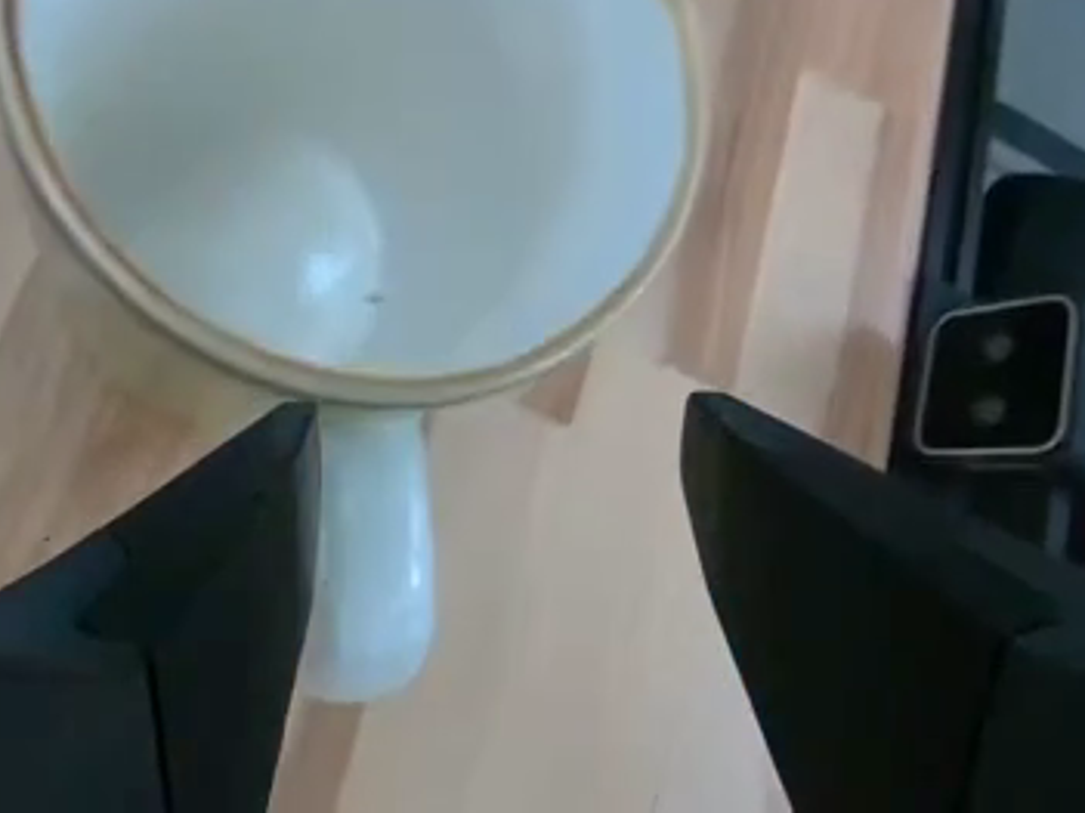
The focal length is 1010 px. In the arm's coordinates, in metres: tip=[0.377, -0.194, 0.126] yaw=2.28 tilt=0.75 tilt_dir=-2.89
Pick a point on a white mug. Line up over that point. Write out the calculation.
White mug: at (329, 261)
Spot straight below the gripper: (232, 515)
Error right in the picture ≈ 0.012 m
Error up in the picture ≈ 0.053 m
Picture right, in the arm's axes = (cos(yaw), sin(yaw)) = (cos(2.28), sin(2.28)) = (-0.651, 0.759)
Picture up, in the arm's axes = (-sin(yaw), cos(yaw)) = (-0.759, -0.651)
Move = error right · picture right + error up · picture up = 0.012 · (-0.651, 0.759) + 0.053 · (-0.759, -0.651) = (-0.048, -0.025) m
Goal = tip + move = (0.377, -0.194) + (-0.048, -0.025) = (0.329, -0.219) m
Length of the move = √((-0.048)² + (-0.025)²) = 0.054 m
Lined up already (within 0.02 m)? 0.054 ≥ 0.02, so no
